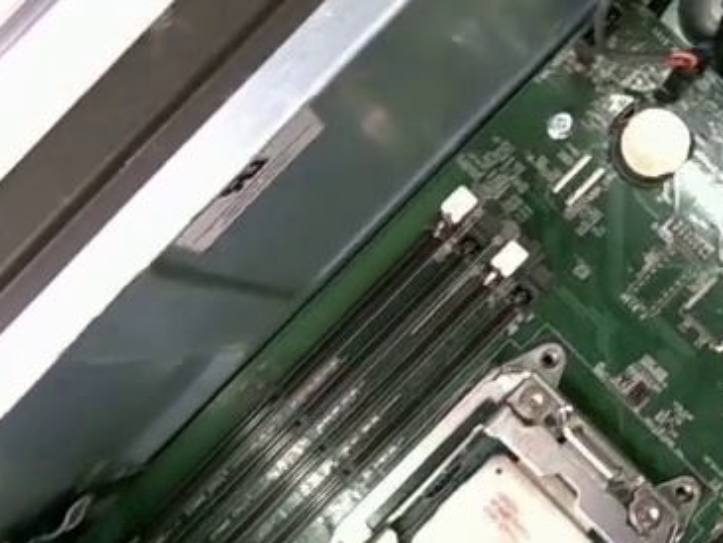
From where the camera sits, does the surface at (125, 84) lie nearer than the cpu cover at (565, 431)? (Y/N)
Y.

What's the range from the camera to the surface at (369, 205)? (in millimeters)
Around 214 mm.

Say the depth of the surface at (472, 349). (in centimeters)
Around 23 cm.

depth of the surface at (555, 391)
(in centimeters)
Around 22 cm.

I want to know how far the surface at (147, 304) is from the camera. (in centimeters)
Around 14 cm.

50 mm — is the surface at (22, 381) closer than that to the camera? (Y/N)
N.

